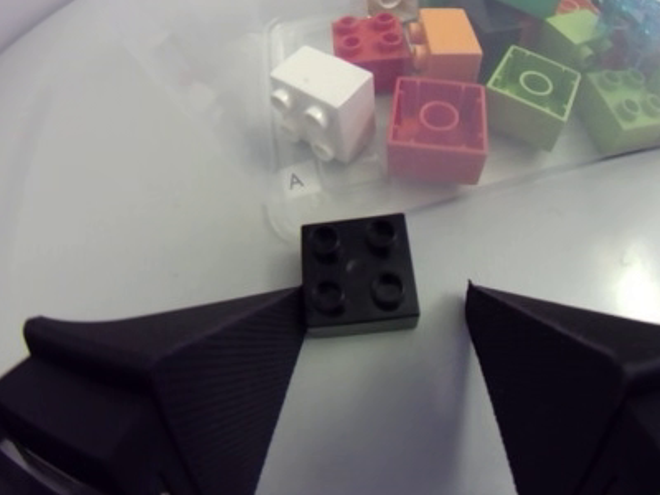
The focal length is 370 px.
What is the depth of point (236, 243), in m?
0.127
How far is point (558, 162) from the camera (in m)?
0.139
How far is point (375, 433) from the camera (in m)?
0.095
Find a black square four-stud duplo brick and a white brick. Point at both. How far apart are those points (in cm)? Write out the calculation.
Black square four-stud duplo brick: at (362, 273), depth ≈ 10.3 cm
White brick: at (322, 98), depth ≈ 11.3 cm
Offset across the image ≈ 5.4 cm
Depth offset = 11.3 − 10.3 = 1.0 cm
Total distance = √(offset across the image² + depth offset²) = √(5.4² + 1.0²) = 5.5 cm
